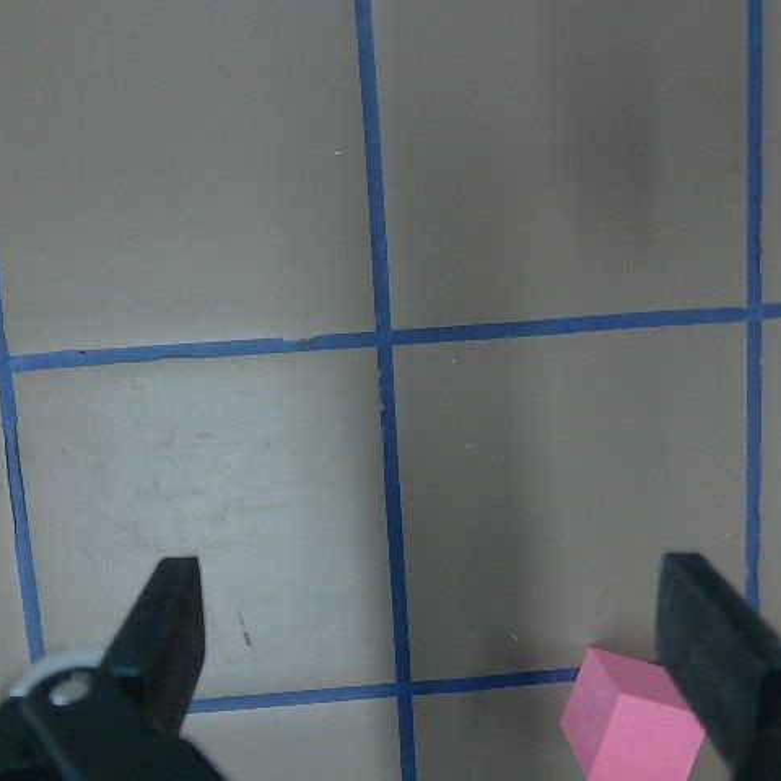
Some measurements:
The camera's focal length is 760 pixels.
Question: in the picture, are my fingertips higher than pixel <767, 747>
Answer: yes

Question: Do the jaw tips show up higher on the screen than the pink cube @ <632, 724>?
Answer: yes

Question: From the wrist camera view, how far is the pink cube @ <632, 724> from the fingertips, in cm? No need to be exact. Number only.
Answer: 36

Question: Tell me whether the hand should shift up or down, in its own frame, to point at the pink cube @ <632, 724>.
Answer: down

